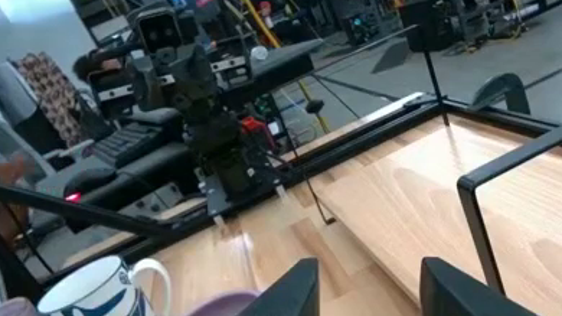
### Advance the TCP 0.1 m along its approach direction: would it remain short of the white-lined teal mug? Return a boolean.
true

### sideways move needed to align with the white-lined teal mug (m)?
That's 0.216 m left.

### Looking at this wrist-camera photo, should the end effector go up or down to be pointed right at the white-lined teal mug?
Move down in the image.

